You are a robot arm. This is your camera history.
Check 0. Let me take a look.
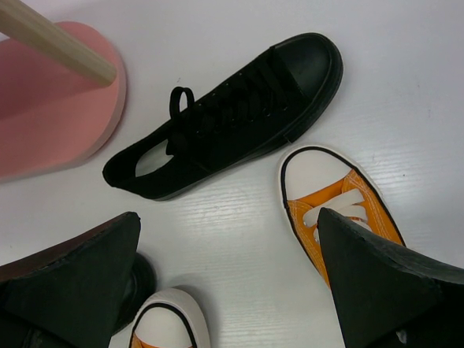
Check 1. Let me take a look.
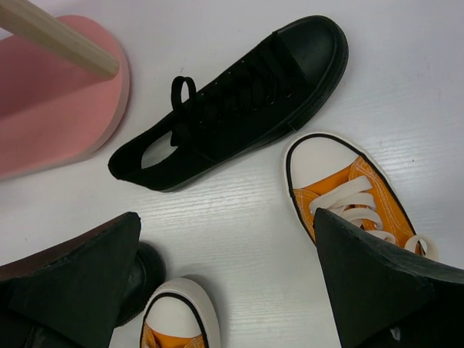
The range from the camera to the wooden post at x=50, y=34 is 26.5 centimeters.
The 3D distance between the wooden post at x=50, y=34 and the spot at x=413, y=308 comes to 31.9 centimeters.
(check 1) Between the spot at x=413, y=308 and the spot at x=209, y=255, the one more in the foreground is the spot at x=413, y=308.
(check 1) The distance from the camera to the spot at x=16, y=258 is 40.9 centimeters.
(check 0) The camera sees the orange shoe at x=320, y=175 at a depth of 27.1 centimeters.
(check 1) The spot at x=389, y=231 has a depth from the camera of 24.4 centimeters.
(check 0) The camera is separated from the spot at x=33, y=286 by 7.3 centimeters.
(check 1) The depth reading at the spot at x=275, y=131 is 29.2 centimeters.
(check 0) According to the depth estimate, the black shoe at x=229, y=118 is 27.9 centimeters from the camera.
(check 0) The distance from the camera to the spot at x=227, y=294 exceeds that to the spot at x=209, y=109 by 4.7 centimeters.
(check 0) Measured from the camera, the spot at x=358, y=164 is 30.3 centimeters away.
